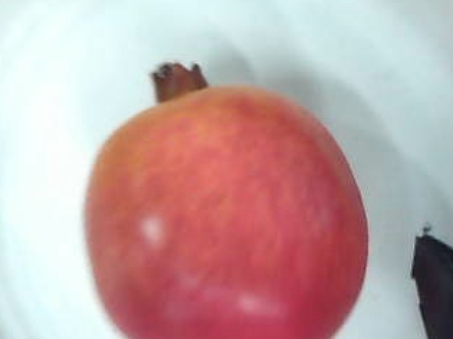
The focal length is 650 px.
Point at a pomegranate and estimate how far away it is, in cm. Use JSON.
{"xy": [226, 217], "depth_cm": 14.5}
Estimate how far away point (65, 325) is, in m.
0.222
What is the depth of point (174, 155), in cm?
15.3
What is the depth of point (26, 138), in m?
0.232
